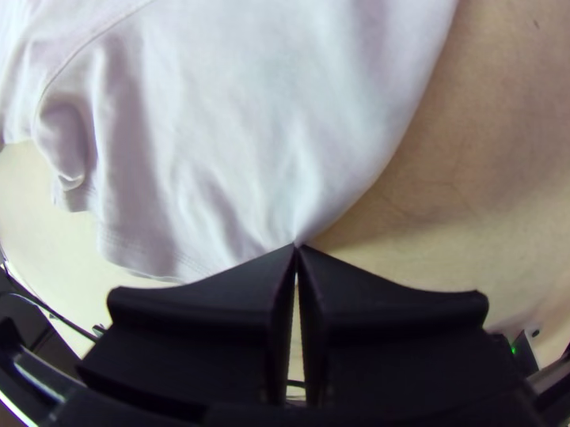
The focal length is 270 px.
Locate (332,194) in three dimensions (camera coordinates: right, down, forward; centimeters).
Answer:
(1.6, -0.6, 9.3)

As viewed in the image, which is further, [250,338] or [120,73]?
[120,73]

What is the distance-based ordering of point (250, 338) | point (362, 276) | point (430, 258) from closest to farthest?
point (250, 338) < point (362, 276) < point (430, 258)

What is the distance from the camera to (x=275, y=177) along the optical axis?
0.096 meters

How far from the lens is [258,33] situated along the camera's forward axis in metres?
0.073

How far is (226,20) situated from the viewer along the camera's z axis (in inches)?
2.81

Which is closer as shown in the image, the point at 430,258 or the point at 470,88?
the point at 470,88

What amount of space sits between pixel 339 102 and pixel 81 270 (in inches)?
8.99

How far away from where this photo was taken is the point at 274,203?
101 millimetres

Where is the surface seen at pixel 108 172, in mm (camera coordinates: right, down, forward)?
(-82, -16, 106)

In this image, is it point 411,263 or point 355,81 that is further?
point 411,263

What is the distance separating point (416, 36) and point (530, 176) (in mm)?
79

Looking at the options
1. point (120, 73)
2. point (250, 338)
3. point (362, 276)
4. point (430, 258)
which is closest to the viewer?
point (250, 338)

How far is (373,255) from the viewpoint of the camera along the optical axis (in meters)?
0.113

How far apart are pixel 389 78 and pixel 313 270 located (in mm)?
61

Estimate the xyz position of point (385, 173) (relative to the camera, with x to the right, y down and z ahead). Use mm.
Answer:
(37, -14, 94)

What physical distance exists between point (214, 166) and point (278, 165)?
0.99 inches

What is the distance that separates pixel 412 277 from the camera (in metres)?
0.116

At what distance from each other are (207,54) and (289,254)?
0.073m

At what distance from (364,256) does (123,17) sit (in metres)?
0.147

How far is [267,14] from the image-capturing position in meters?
0.070

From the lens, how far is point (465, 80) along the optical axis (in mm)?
71

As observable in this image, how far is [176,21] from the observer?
0.073 metres
